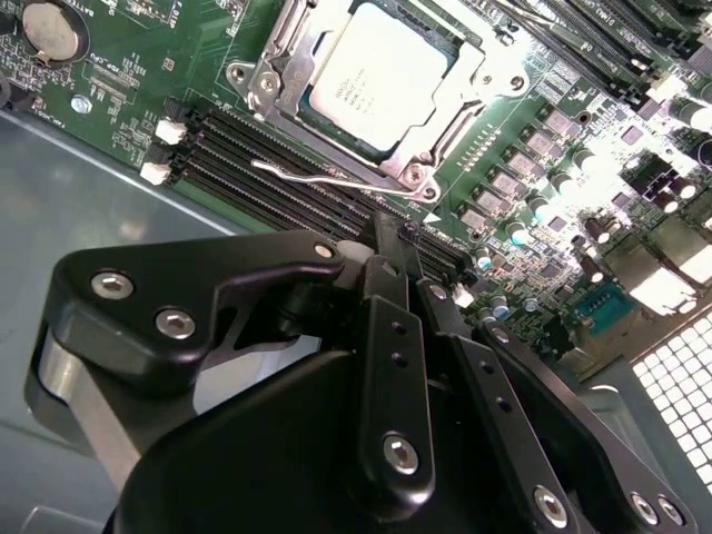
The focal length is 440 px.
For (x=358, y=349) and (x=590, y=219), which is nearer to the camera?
(x=358, y=349)

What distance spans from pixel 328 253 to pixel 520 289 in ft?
0.479

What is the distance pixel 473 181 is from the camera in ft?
0.636

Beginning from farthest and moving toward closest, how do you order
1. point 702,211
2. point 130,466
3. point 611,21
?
point 702,211, point 611,21, point 130,466

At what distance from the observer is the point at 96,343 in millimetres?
66

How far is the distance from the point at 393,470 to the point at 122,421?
0.039m

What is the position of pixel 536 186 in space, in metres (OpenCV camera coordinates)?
(0.081, -0.035, 0.194)

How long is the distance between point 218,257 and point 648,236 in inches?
7.79

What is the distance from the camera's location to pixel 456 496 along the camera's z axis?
6.9cm

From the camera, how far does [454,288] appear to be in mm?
210

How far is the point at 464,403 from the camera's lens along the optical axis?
0.281ft

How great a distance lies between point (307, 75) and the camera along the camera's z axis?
6.53 inches

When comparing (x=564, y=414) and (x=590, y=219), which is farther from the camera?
(x=590, y=219)

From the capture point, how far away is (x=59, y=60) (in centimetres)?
16.9

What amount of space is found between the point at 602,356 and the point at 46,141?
274 millimetres

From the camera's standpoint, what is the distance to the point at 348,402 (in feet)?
0.247

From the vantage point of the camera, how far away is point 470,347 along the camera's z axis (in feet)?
0.322

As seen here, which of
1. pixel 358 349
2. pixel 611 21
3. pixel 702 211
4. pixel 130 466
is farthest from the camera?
pixel 702 211

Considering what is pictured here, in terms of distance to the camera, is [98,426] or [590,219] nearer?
[98,426]

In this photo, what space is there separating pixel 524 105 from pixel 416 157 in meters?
0.047

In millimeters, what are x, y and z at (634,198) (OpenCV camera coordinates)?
(125, -29, 194)

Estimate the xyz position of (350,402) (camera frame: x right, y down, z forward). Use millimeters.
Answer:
(-1, 23, 74)

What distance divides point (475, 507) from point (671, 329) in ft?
0.562
